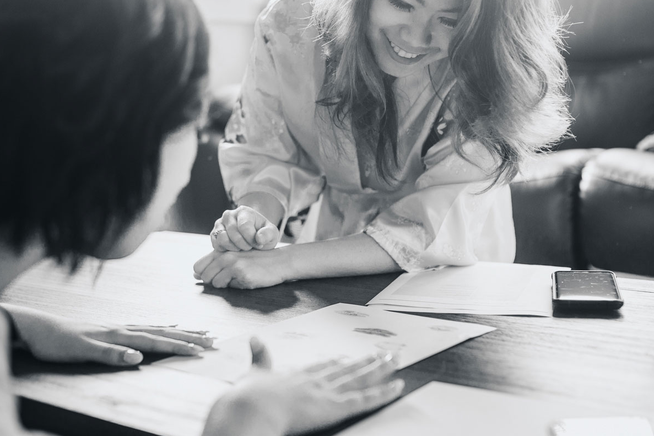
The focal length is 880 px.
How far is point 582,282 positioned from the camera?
3.57ft

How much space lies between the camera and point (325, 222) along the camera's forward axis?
1682 millimetres

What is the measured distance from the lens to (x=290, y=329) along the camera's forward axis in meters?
0.96

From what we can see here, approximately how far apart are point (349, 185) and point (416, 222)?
0.27 metres

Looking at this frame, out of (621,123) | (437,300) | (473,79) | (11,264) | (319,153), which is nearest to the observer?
(11,264)

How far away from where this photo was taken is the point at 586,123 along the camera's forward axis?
10.2 ft

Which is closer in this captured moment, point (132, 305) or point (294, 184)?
point (132, 305)

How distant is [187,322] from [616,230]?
5.58 feet

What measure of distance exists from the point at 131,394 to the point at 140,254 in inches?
25.5

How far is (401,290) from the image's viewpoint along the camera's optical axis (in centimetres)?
116

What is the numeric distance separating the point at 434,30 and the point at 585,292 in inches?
19.7

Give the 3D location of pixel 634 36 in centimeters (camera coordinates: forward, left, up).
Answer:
(310, -108, 64)

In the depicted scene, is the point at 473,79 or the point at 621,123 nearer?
the point at 473,79

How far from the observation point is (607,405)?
0.72 metres

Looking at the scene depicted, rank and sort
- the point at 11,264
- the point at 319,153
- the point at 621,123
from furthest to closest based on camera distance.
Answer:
the point at 621,123 → the point at 319,153 → the point at 11,264

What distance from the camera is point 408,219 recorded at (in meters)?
1.37

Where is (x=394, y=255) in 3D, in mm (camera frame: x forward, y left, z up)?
(1306, -99, -55)

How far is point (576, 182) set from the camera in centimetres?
255

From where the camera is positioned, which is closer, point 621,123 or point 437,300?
point 437,300

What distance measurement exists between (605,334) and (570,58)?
97.6 inches

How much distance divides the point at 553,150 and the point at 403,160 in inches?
61.8

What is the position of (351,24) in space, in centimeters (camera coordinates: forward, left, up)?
(138, -4, 30)

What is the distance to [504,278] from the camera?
121 cm
